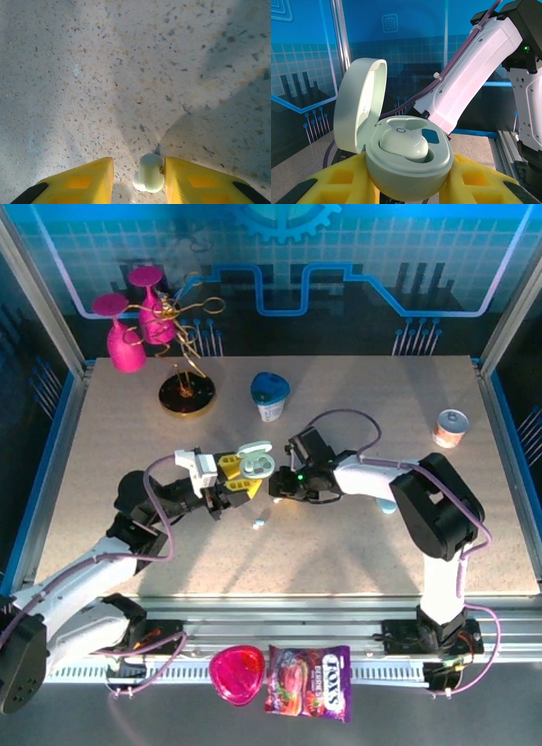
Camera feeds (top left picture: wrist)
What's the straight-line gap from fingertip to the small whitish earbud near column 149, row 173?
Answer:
Looks like 0.009 metres.
